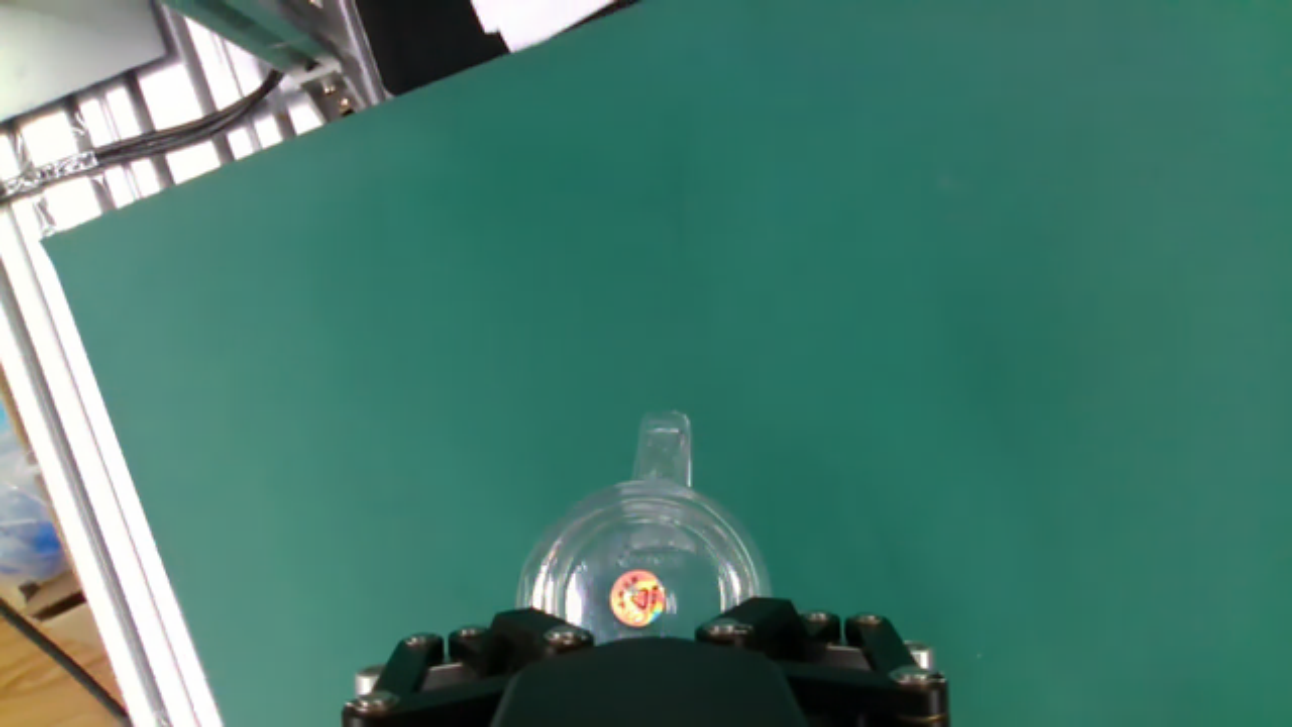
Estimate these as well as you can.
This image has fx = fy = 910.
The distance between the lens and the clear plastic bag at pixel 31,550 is 45.6 in.
